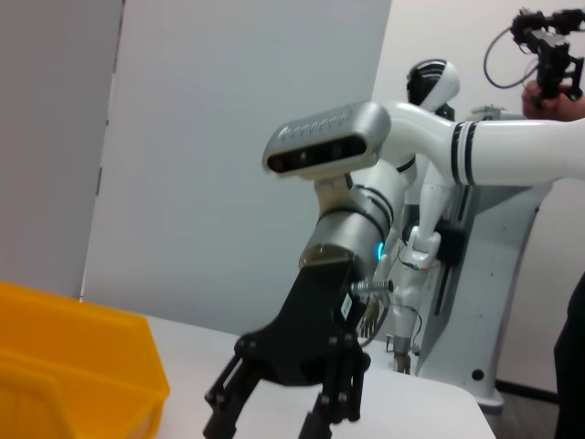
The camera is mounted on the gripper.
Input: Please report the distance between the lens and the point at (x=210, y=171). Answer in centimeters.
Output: 85.0 cm.
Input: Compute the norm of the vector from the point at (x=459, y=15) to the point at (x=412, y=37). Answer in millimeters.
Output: Looks like 221 mm.
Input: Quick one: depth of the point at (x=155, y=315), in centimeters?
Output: 87.8 cm or so.
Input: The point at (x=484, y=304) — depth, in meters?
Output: Roughly 1.943 m.
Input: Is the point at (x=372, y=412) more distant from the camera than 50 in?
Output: no
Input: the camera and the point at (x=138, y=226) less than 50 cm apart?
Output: no
